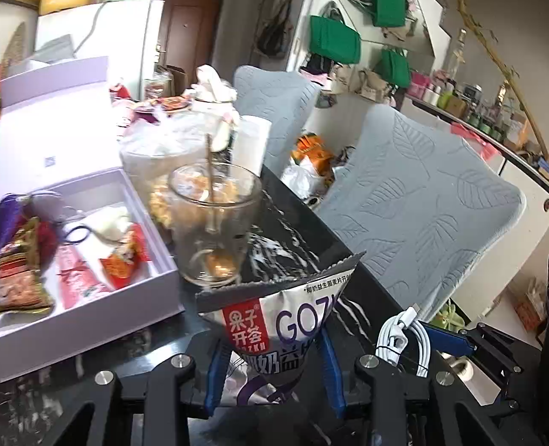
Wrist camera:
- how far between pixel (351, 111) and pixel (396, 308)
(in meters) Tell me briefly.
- Straight-line distance, pixel (351, 111) to pixel (396, 308): 2.251 meters.
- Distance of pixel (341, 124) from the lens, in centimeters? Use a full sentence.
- Relative to the camera, pixel (341, 124) sits at a depth of 220.7 centimeters.
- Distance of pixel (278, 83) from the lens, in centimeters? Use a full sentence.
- From where the picture was taken, pixel (278, 83) is about 75.6 centimeters away.
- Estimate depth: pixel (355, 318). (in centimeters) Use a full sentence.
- The distance from the camera to pixel (355, 318) is 27.2 centimeters.
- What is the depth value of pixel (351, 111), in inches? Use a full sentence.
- Seen from the camera, pixel (351, 111) lies at a depth of 85.1 inches.
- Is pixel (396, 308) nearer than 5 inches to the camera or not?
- no
